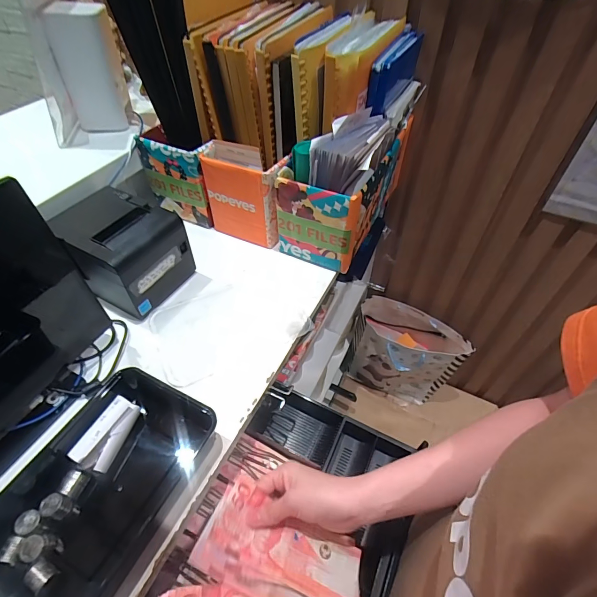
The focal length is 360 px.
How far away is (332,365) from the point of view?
1144 millimetres

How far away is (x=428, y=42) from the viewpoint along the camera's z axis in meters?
0.68

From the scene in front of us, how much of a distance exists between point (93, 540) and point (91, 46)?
692 mm

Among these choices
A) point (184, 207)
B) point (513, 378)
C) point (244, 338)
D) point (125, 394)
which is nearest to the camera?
point (125, 394)

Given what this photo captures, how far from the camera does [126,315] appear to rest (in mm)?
575

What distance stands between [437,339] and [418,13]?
80.5 centimetres

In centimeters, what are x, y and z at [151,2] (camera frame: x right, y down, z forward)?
(-20.6, -41.5, 50.3)

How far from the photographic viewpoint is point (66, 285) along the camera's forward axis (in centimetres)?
58.5

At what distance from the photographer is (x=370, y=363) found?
112.7 centimetres

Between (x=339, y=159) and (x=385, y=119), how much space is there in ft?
0.47

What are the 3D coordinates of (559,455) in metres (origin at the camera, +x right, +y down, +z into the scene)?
(0.136, 0.082, 0.187)

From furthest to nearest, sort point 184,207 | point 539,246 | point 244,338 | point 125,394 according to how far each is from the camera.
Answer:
point 539,246, point 184,207, point 244,338, point 125,394

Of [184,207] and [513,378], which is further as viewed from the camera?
[513,378]

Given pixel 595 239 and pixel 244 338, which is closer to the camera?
pixel 244 338

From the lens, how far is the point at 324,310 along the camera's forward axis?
2.334 feet

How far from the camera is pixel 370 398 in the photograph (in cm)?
118.3

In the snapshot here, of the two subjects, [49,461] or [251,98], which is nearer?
[49,461]

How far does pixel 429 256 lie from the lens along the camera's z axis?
0.98 metres

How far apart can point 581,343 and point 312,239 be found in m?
0.41

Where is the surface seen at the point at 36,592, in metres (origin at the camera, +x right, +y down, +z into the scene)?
(-0.248, 0.278, 0.339)

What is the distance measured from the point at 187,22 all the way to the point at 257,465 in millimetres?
666

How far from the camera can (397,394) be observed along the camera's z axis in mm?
1222

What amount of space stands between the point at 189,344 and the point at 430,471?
14.64 inches
